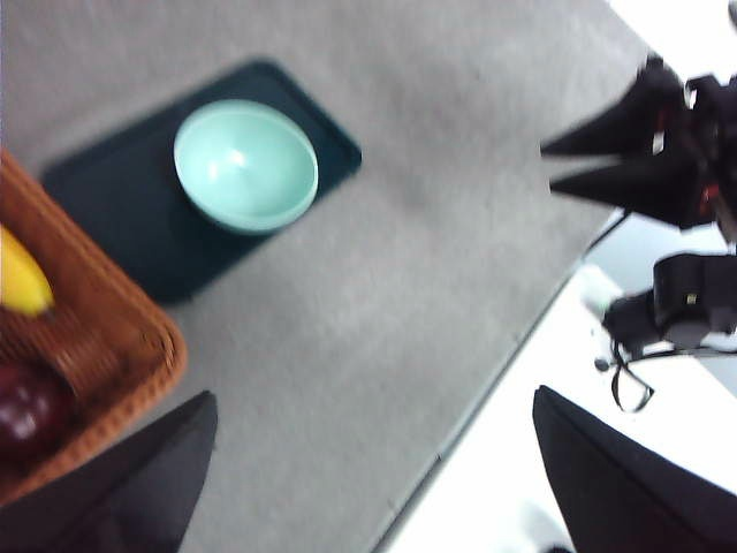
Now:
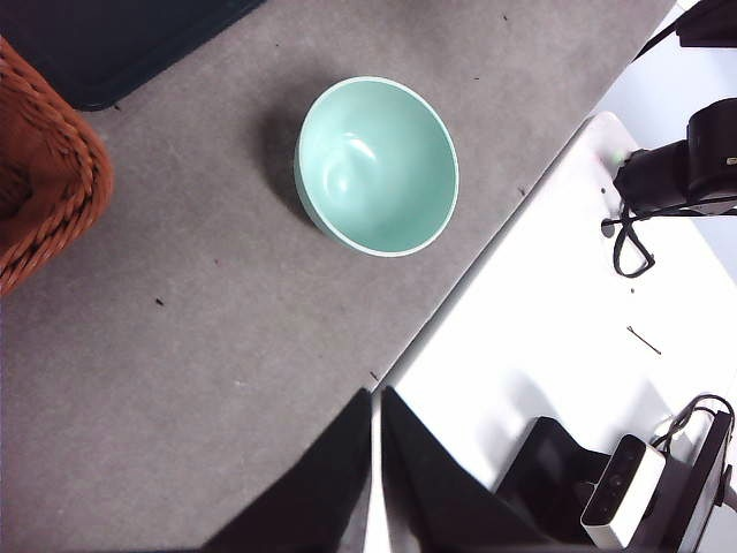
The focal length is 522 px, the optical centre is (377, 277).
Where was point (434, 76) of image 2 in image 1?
[431, 254]
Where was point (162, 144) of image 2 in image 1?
[223, 325]
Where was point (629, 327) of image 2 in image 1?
hidden
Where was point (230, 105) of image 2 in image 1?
[272, 292]
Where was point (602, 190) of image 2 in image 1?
[592, 332]
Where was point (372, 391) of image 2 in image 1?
[390, 522]
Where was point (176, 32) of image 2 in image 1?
[235, 247]
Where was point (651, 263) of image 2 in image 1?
[651, 392]
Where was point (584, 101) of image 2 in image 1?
[565, 260]
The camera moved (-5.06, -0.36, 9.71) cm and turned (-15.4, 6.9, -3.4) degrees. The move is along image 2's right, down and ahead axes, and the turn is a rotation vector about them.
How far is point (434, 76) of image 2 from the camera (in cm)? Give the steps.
In image 1: (431, 254)
Lens distortion: small
With the camera's turn undone = (431, 254) rotated by (15.4, -6.9, 3.4) degrees = (374, 110)
Shift in x = 374 - 434 = -60 px
Pixels from centre = 374 - 377 = -3 px
Depth = (focal length · move right - pixels from centre · move ahead) / shift = (522 · (-5.06) - (-3) · 9.71) / (-60) = (-2641.32 - (-29.13)) / (-60) = -2612.19 / (-60) = 43.5 cm
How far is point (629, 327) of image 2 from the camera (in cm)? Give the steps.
In image 1: hidden, so can't triangulate
Depth by eye ≈ 52.1 cm
